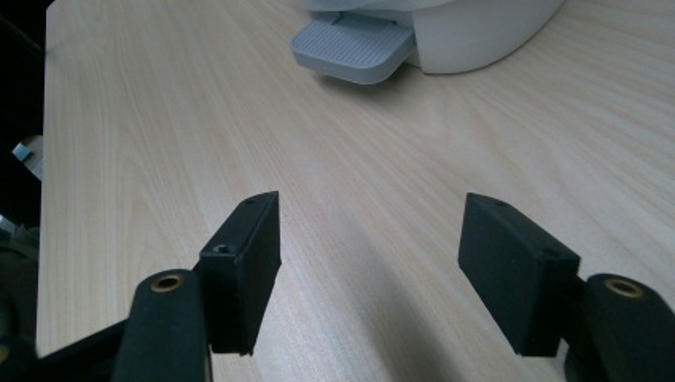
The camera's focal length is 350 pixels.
the pedal at x=355, y=48 distance to camera: 7.1 in
point x=569, y=280 vs point x=169, y=70 farther: Point x=169, y=70
camera-nearest of point x=293, y=266 and point x=376, y=21: Point x=293, y=266
measured depth of point x=405, y=236: 6.0 in
distance from the pedal at x=355, y=48 to point x=569, y=280: 5.9 in
distance camera to point x=604, y=237: 5.1 in
point x=296, y=271 depth estimate: 6.2 in
